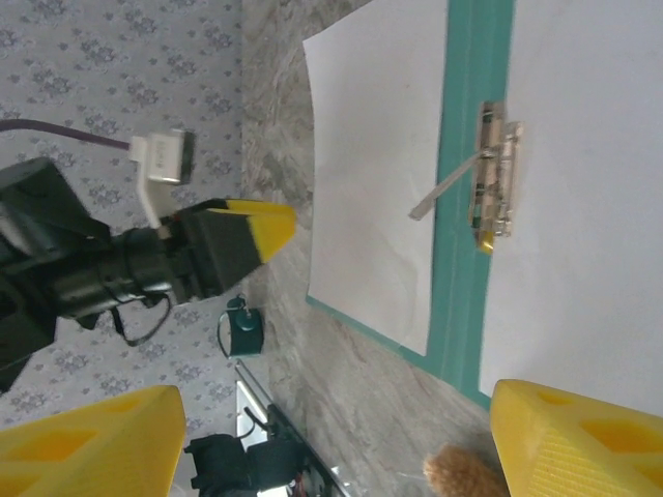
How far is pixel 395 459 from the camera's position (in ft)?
1.23

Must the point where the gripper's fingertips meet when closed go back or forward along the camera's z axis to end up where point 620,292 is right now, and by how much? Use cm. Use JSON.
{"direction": "forward", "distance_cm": 10.8}

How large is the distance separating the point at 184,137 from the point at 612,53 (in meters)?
0.27

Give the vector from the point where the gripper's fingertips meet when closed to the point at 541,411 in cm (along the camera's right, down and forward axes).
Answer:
(3.7, -0.6, -2.0)

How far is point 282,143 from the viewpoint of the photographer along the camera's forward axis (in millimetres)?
572

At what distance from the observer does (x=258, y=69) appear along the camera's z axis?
2.103 feet

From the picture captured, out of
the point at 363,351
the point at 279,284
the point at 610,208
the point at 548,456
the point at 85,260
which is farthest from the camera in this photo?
the point at 279,284

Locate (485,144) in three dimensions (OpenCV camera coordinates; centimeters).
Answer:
(10.0, -6.9, 26.6)

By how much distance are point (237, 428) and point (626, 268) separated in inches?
32.80

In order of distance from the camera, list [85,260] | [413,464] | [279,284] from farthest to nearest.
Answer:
[279,284] > [413,464] > [85,260]

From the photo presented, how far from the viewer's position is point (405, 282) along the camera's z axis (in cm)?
34.8

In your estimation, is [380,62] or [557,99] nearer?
[557,99]

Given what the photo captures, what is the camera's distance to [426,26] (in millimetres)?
309

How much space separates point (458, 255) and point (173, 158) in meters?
0.22

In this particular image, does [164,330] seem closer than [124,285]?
No

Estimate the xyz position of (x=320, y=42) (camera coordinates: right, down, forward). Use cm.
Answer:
(-1.4, -23.5, 45.8)

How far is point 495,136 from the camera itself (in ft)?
0.85

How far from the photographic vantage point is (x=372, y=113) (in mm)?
378

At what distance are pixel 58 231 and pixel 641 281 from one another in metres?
0.36

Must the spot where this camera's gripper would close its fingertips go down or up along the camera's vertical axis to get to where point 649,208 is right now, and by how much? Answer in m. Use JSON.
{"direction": "up", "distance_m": 0.054}

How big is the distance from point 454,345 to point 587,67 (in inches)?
7.70

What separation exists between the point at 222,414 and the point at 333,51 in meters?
0.74

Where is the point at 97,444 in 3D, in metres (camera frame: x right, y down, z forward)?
(-0.038, 0.032, 0.065)

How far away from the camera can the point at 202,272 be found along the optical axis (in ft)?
0.96

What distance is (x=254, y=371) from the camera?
0.74m

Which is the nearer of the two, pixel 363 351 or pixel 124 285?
pixel 124 285

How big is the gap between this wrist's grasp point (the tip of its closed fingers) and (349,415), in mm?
383
